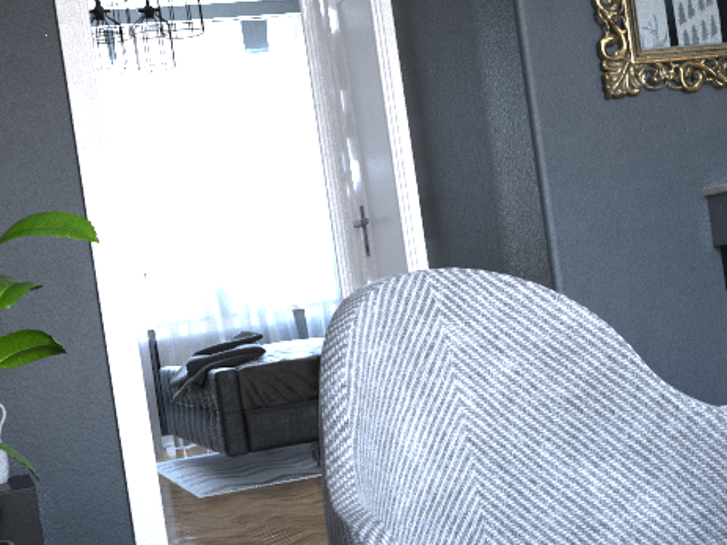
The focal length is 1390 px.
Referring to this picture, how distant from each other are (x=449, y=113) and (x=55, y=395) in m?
1.58

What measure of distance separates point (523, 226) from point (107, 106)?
571 cm

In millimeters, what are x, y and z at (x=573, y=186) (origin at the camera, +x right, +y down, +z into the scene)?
(594, -244, 3913)

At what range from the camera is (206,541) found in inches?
200

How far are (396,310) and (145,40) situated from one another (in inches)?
260

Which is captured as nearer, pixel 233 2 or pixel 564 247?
pixel 564 247

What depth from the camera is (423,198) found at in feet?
16.1

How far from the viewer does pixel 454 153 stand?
14.9ft

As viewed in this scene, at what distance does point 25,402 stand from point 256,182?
16.3 ft

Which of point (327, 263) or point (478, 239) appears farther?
point (327, 263)

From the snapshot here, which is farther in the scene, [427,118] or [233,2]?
[233,2]

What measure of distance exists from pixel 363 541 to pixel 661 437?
556 millimetres

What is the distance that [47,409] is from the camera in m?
4.61

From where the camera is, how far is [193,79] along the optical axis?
9.42m

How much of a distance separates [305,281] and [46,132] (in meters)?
4.94

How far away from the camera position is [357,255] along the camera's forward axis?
584cm

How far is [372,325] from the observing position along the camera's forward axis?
5.40 feet

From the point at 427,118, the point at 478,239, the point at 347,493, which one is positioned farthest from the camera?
the point at 427,118

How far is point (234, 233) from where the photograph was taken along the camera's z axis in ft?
30.7

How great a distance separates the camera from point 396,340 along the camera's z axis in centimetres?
167

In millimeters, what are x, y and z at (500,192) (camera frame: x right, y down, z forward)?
(413, -241, 4192)

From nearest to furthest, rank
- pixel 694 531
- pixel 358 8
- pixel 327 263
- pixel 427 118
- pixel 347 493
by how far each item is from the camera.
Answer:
pixel 347 493, pixel 694 531, pixel 427 118, pixel 358 8, pixel 327 263

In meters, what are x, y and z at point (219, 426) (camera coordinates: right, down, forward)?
(-0.67, 0.72, 6.57)
